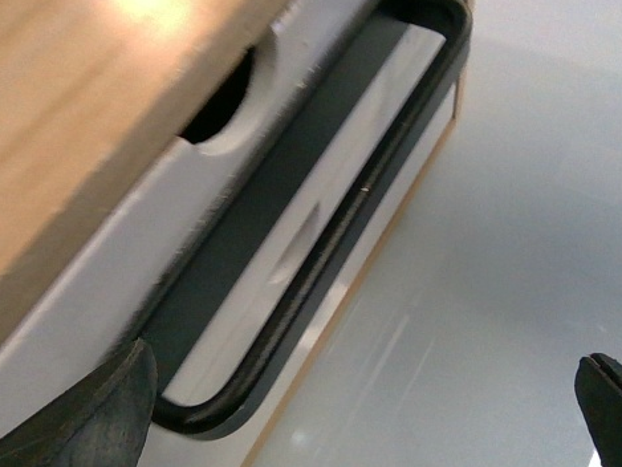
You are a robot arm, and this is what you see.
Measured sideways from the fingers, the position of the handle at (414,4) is 1.0 in to the right.
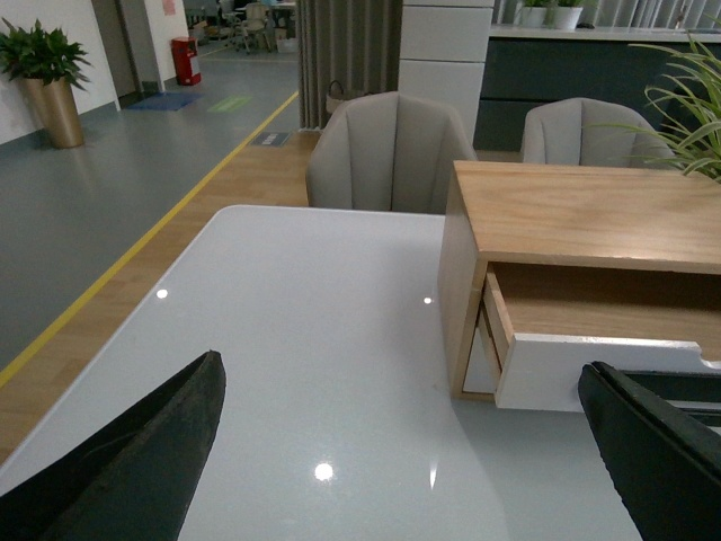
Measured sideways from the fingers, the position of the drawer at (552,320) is 7.3 in to the right.
